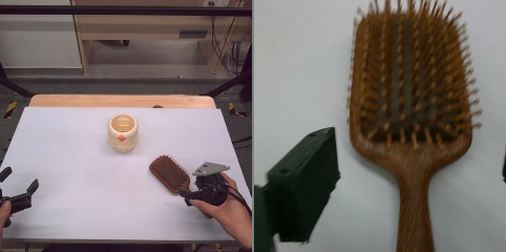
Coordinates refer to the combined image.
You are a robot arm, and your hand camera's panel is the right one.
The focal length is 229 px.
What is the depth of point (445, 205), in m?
0.148
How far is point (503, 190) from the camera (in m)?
0.154
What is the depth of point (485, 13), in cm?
22.2
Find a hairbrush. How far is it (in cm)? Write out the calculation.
Position in the image: (409, 99)
Edge pixels: (348, 126), (479, 126)
Span in the image = 479 − 348 = 131 px
Actual span ≈ 9.5 cm
Distance from the camera = focal length × actual span ÷ span in the image = 229 × 9.5 ÷ 131 = 16.6 cm
